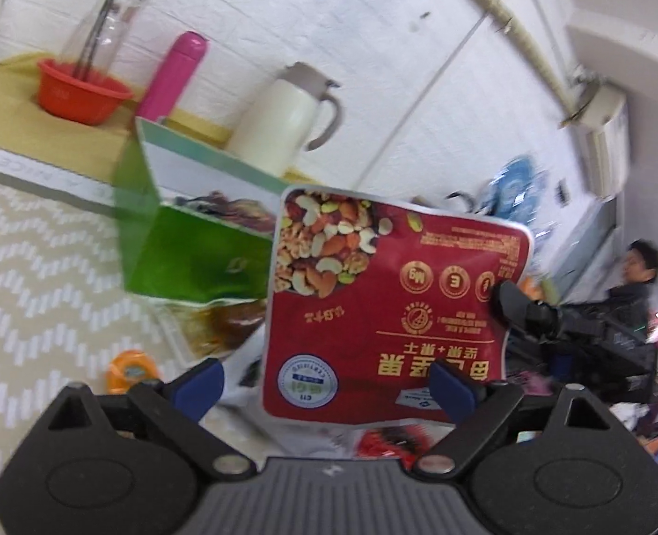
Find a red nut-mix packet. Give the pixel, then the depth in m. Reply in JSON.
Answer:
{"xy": [386, 304], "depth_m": 0.150}

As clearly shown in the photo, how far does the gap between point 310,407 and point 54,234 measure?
8.45 inches

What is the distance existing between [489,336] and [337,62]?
0.71 metres

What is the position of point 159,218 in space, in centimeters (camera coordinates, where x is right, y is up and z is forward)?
(-10.1, 3.0, 19.0)

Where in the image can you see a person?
[639,271]

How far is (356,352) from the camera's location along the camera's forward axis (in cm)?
14.9

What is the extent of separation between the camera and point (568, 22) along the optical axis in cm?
83.2

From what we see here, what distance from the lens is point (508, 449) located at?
2.24 inches

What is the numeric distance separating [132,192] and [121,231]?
3.1 cm

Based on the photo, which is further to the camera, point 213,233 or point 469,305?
point 213,233

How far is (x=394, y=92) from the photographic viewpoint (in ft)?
2.58

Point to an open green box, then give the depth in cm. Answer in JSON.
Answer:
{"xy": [199, 252], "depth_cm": 22.1}

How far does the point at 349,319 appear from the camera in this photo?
14.9 centimetres

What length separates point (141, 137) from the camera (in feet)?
0.87

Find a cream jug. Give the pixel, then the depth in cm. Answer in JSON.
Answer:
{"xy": [288, 116], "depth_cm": 59.1}

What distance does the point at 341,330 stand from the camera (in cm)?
14.9

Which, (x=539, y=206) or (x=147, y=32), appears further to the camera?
(x=539, y=206)

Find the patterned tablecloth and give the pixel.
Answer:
[21,271]

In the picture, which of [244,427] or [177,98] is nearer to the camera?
[244,427]

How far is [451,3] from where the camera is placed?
2.196 ft

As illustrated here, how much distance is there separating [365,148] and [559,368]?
0.76 metres

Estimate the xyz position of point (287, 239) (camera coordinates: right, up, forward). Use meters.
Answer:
(-0.017, 0.012, 0.146)
